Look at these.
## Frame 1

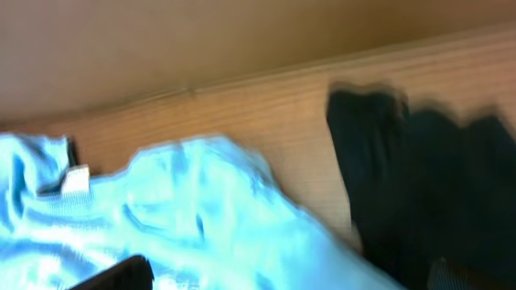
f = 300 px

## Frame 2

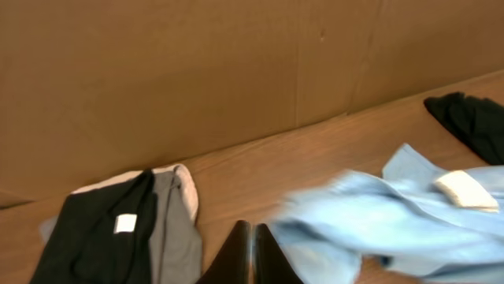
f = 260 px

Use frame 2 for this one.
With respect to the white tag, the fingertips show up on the left side of the frame.
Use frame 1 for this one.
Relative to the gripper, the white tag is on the left.
